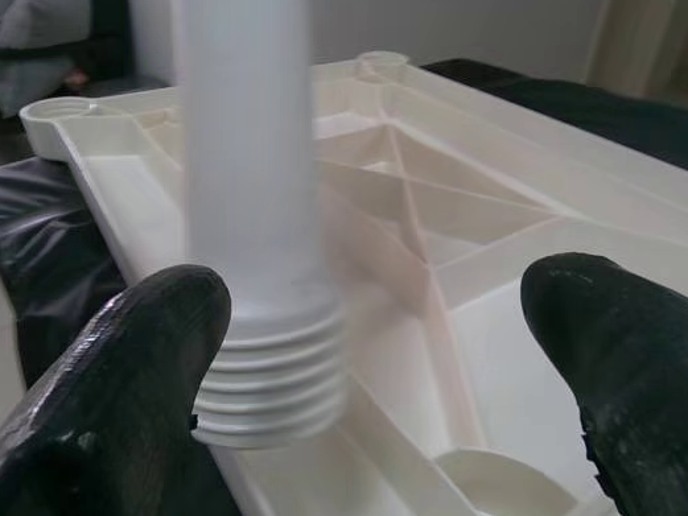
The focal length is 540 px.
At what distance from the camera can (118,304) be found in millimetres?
79

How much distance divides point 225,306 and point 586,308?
0.209 feet

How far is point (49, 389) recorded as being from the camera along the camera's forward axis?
62 mm

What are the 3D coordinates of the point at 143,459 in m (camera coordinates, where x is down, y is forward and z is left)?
(0.025, 0.065, 0.025)

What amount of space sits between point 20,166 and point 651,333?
0.406 metres

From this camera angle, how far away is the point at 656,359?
70mm

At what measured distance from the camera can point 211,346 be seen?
0.302 ft

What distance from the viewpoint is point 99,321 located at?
0.243 ft

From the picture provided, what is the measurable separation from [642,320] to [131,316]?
7.2 cm

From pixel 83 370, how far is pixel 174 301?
0.068 ft

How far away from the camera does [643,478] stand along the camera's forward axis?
0.072 meters

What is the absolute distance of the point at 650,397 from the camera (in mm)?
71

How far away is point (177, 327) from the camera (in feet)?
0.261

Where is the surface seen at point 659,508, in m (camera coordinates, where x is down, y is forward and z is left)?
(0.032, 0.070, -0.041)

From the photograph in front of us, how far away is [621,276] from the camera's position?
0.084 m

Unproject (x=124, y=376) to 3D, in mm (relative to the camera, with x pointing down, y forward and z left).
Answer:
(15, 67, 28)
